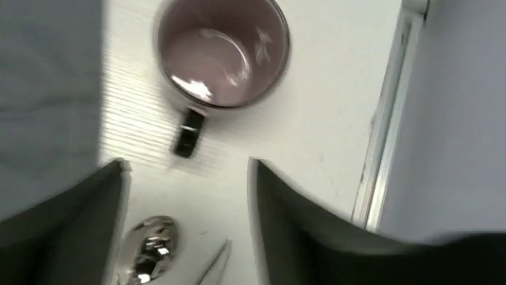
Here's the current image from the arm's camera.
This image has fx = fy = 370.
| left or right from the jaws to the round pink mug located at [222, 46] | right |
| the round pink mug located at [222, 46] forward separation from the fingertips along the gripper's pointing direction | 7.0 in |
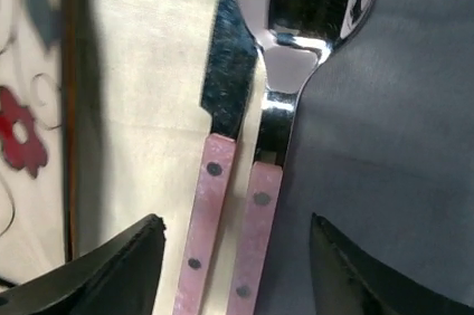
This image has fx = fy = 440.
| left or right from the jaws to the pink-handled steel spoon | right |
| the pink-handled steel spoon forward separation from the fingertips along the gripper's pointing direction | 1.2 in |
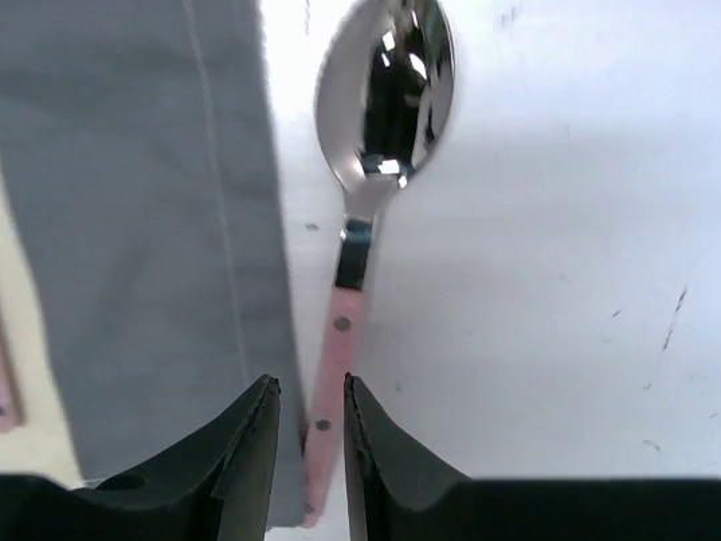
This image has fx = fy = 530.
| left or right from the jaws to the pink-handled spoon located at [343, 302] | right |
| the pink-handled spoon located at [343, 302] forward separation from the fingertips along the gripper's pointing direction | 2.0 in |
